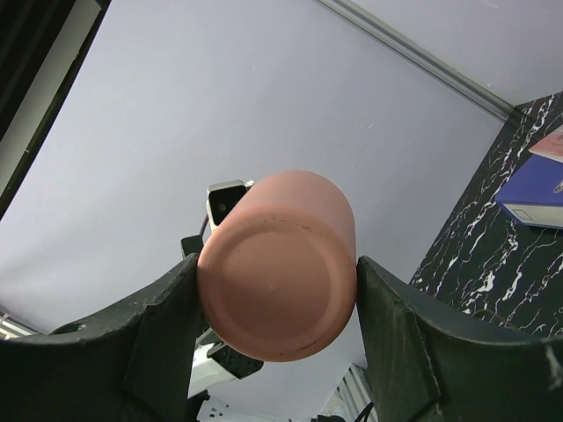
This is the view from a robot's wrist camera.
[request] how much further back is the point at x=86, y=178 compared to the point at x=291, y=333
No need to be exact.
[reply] approx. 67 cm
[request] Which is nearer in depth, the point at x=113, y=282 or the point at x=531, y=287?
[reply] the point at x=531, y=287
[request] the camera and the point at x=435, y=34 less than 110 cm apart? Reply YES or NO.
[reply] YES
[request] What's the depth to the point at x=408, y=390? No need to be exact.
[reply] approx. 8 cm
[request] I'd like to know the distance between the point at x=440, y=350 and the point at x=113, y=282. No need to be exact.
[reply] approx. 89 cm
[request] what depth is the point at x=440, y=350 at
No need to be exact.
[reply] approx. 7 cm
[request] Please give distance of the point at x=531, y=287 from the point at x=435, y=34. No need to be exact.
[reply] approx. 54 cm
